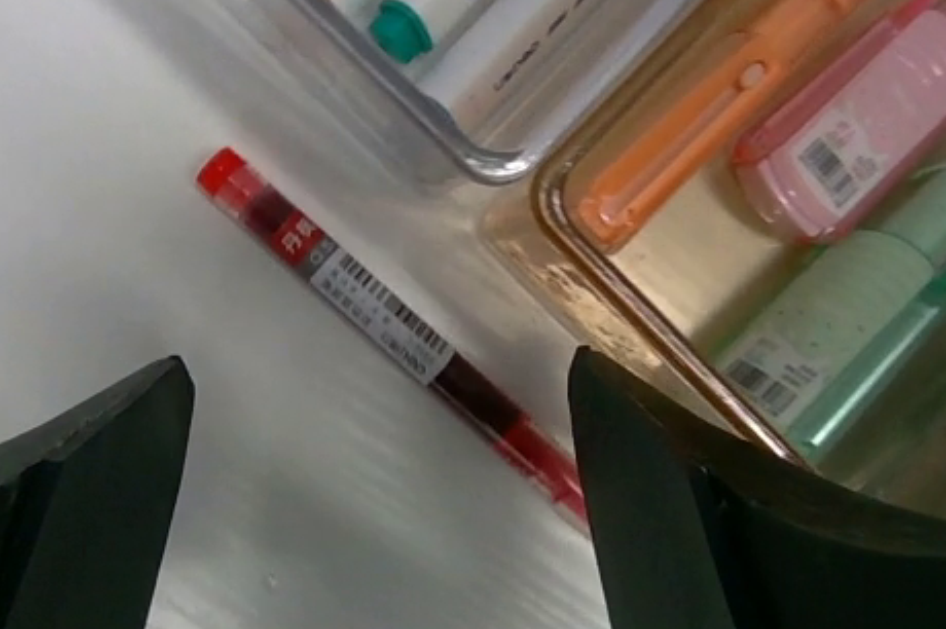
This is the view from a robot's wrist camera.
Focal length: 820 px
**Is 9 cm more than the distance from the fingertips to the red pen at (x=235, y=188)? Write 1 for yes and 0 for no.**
1

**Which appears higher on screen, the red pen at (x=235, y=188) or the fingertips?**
the red pen at (x=235, y=188)

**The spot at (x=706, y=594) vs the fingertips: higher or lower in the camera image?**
lower

